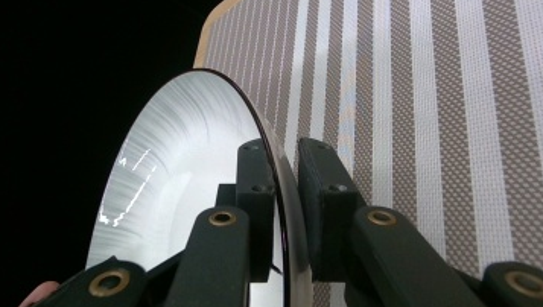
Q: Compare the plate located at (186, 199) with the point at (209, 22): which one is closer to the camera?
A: plate located at (186, 199)
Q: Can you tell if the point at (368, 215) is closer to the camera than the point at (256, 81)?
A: Yes.
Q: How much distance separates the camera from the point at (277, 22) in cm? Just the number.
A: 28.6
